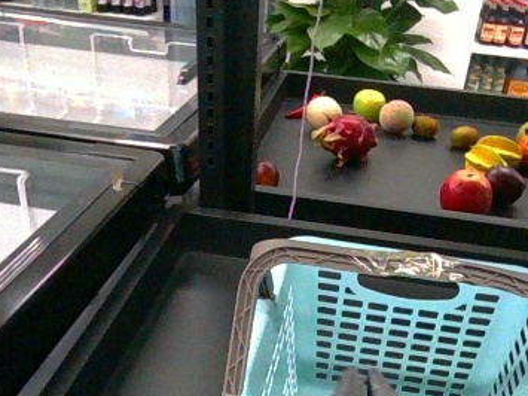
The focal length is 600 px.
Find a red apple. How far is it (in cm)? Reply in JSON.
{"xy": [467, 189], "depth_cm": 109.8}
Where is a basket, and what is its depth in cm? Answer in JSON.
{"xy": [487, 365], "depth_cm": 66.8}
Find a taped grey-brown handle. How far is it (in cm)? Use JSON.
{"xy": [427, 265], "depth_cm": 39.2}
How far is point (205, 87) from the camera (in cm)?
84.4
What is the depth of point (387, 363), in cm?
69.7
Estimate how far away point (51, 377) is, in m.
0.634
